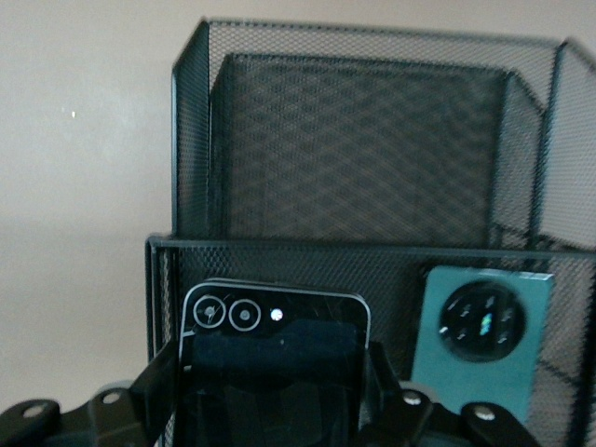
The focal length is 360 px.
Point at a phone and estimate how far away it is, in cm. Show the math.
Position in the image: (272, 353)
Opposite edges: (180, 360), (362, 371)
Size in the image = √((362 - 180)² + (371 - 360)²) = 182 px
Real size ≈ 7.1 cm
Depth = focal length × real size / size in the image = 360 × 7.1 / 182 = 14.0 cm
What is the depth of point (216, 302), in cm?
13.9
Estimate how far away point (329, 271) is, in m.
0.327
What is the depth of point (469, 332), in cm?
19.5
